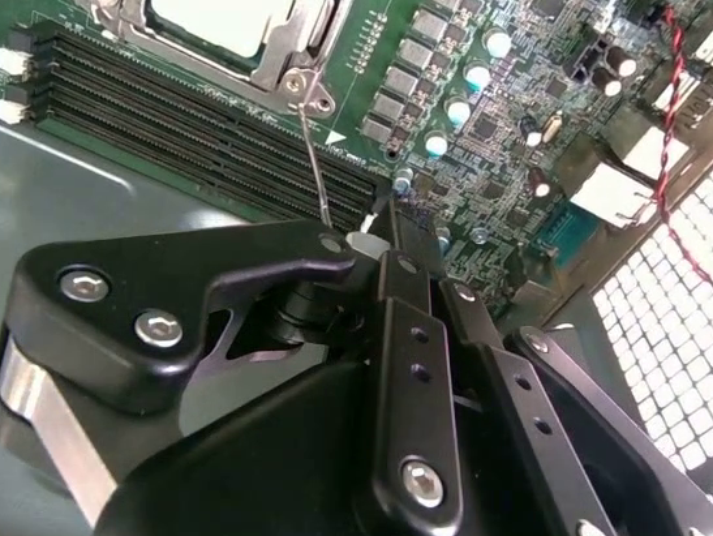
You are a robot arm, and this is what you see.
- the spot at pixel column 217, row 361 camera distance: 10.0 cm.
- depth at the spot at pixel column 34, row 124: 21.1 cm.
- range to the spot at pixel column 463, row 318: 11.6 cm.
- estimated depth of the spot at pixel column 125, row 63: 19.1 cm.
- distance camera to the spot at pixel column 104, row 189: 20.9 cm.
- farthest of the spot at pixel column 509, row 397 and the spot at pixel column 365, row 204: The spot at pixel column 365, row 204.
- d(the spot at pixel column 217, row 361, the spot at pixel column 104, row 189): 14.2 cm.
